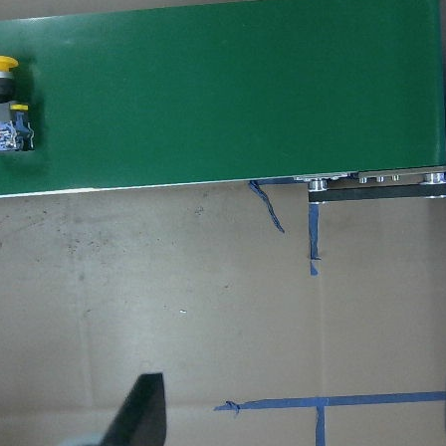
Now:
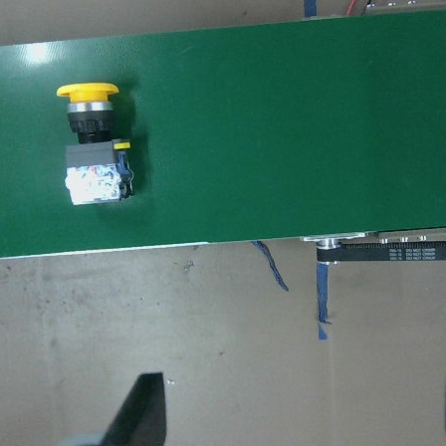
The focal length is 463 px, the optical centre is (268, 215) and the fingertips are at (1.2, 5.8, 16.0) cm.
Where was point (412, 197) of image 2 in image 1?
[386, 143]
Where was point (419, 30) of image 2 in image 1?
[391, 4]
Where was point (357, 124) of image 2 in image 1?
[338, 81]
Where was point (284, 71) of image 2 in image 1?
[278, 38]
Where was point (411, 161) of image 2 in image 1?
[384, 112]
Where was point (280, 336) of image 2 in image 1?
[277, 272]
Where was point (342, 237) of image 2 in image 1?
[327, 177]
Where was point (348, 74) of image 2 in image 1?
[332, 40]
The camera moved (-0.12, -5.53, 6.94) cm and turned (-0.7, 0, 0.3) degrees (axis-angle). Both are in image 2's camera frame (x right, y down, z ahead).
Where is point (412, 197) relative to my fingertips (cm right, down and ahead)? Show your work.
Match in image 1: (386, 143)
Lens distortion: small
Corrected for the turn = (386, 143) rotated by (0.7, 0, -0.3) degrees = (386, 137)
Parallax in y = 137 - 197 = -60 px
Pixels from centre = 137 - 215 = -78 px
Depth = (focal length * move down - pixels from centre * move ahead) / parallax = (463 * (-5.53) - (-78) * 6.94) / (-60) = (-2560.39 - (-541.32)) / (-60) = -2019.07 / (-60) = 33.7 cm
Right of the camera = (x - centre x) * depth / focal length = (412 - 268) * 33.7 / 463 = 10.5 cm
Down from the camera = (y - centre y) * depth / focal length = (197 - 215) * 33.7 / 463 = -1.3 cm
From the fingertips = (right, down, depth) - fingertips = (10.5, -1.3, 33.7) - (1.2, 5.8, 16.0) = (9.3, -7.1, 17.7) cm
Between the fingers? no
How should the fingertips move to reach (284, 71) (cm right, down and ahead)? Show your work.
Match in image 1: (278, 38)
Lens distortion: small
Corrected for the turn = (278, 38) rotated by (0.7, 0, -0.3) degrees = (277, 31)
Parallax in y = 31 - 71 = -40 px
Pixels from centre = 31 - 215 = -184 px
Depth = (focal length * move down - pixels from centre * move ahead) / parallax = (463 * (-5.53) - (-184) * 6.94) / (-40) = (-2560.39 - (-1276.96)) / (-40) = -1283.43 / (-40) = 32.1 cm
Right of the camera = (x - centre x) * depth / focal length = (284 - 268) * 32.1 / 463 = 1.1 cm
Down from the camera = (y - centre y) * depth / focal length = (71 - 215) * 32.1 / 463 = -10.0 cm
From the fingertips = (right, down, depth) - fingertips = (1.1, -10.0, 32.1) - (1.2, 5.8, 16.0) = (-0.1, -15.8, 16.1) cm
Between the fingers? no
